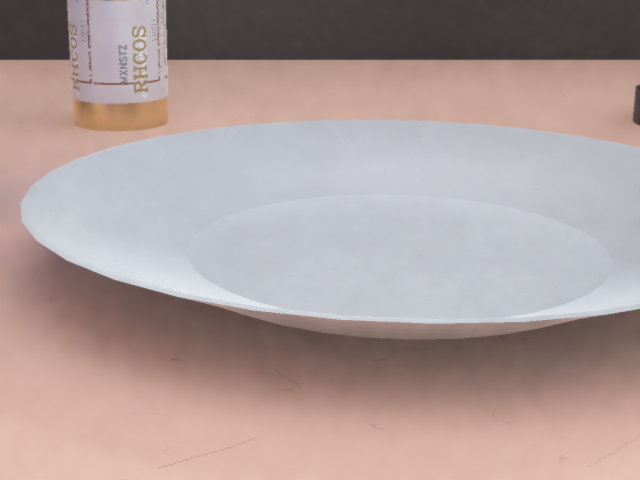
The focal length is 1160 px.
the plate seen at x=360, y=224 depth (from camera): 43.9 cm
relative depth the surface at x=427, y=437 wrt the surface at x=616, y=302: -6.4 cm
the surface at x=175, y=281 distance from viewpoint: 35.9 cm
